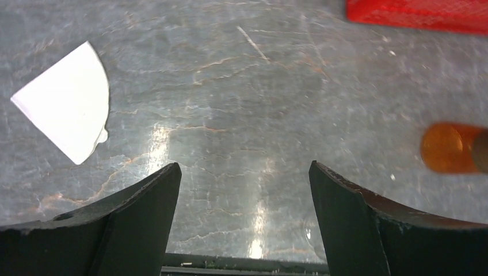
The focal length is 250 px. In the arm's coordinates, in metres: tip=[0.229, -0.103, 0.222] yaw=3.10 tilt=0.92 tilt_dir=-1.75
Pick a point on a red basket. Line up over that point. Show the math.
Red basket: at (453, 15)
Where the gripper would land: (219, 155)
Gap right in the picture ≈ 0.316 m
Gap up in the picture ≈ 0.195 m
Picture right, in the arm's axes = (cos(yaw), sin(yaw)) = (cos(3.10), sin(3.10)) = (-0.999, 0.042)
Picture up, in the arm's axes = (-sin(yaw), cos(yaw)) = (-0.042, -0.999)
Move = gap right × picture right + gap up × picture up = 0.316 × (-0.999, 0.042) + 0.195 × (-0.042, -0.999) = (-0.324, -0.182) m
New position = tip + move = (0.229, -0.103) + (-0.324, -0.182) = (-0.095, -0.285) m
Length of the move = √((-0.324)² + (-0.182)²) = 0.372 m
Lined up before moving (within 0.02 m)? 0.372 ≥ 0.02, so no
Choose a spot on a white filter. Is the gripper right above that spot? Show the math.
White filter: at (61, 100)
Where the gripper would land: (219, 155)
Gap right in the picture ≈ -0.202 m
Gap up in the picture ≈ 0.071 m
Picture right, in the arm's axes = (cos(yaw), sin(yaw)) = (cos(3.10), sin(3.10)) = (-0.999, 0.042)
Picture up, in the arm's axes = (-sin(yaw), cos(yaw)) = (-0.042, -0.999)
Move = gap right × picture right + gap up × picture up = -0.202 × (-0.999, 0.042) + 0.071 × (-0.042, -0.999) = (0.199, -0.079) m
New position = tip + move = (0.229, -0.103) + (0.199, -0.079) = (0.428, -0.182) m
Length of the move = √(0.199² + (-0.079)²) = 0.214 m
Lined up (within 0.02 m)? 0.214 ≥ 0.02, so no
